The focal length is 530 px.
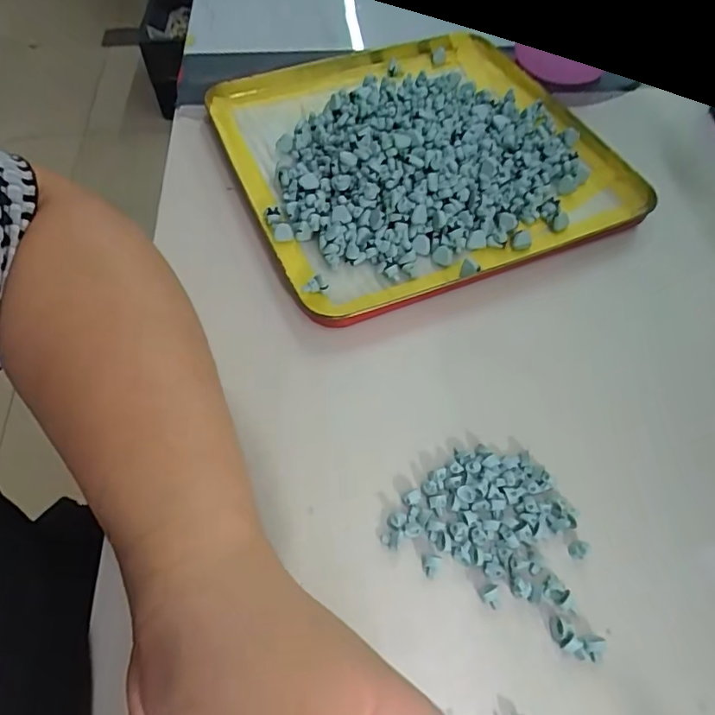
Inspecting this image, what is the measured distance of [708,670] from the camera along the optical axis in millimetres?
208

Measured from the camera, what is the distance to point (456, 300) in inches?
12.16

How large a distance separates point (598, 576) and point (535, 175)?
247 millimetres

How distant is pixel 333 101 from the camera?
1.231 ft

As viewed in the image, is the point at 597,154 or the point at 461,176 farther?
the point at 597,154

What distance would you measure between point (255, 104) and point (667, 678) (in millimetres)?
443

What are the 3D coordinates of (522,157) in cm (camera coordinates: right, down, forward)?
(10.8, -13.2, 34.9)

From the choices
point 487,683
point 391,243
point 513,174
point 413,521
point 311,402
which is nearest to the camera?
point 487,683

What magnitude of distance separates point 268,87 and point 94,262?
258mm

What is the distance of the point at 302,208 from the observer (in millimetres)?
327

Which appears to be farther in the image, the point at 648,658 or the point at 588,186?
the point at 588,186

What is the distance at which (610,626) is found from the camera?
215mm

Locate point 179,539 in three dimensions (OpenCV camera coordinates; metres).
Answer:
(-0.049, 0.050, 0.146)

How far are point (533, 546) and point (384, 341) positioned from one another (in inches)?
4.91

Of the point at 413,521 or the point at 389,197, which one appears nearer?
the point at 413,521

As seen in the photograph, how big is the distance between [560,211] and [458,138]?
83mm

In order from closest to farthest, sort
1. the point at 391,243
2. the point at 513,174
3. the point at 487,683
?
the point at 487,683 → the point at 391,243 → the point at 513,174

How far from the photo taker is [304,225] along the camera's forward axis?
32.0 cm

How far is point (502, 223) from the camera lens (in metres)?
0.323

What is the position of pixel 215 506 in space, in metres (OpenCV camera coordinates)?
(-0.042, 0.044, 0.157)

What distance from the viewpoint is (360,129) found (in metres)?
0.353

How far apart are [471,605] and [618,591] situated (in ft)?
0.210

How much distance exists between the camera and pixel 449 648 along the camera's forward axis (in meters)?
0.210
